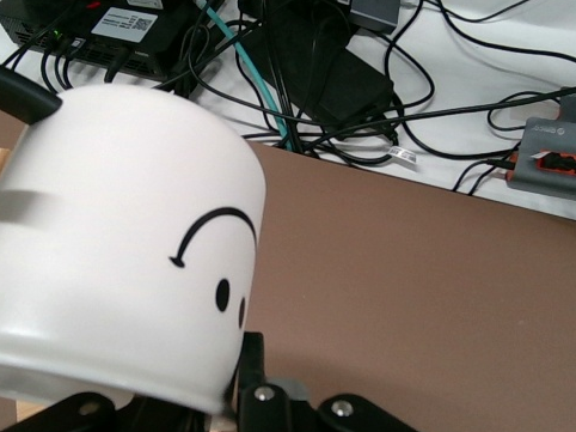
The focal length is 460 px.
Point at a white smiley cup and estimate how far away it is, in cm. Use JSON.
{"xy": [100, 277], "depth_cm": 10.4}
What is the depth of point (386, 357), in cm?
38.1
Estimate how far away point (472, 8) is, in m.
0.596
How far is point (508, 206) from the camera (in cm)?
43.8
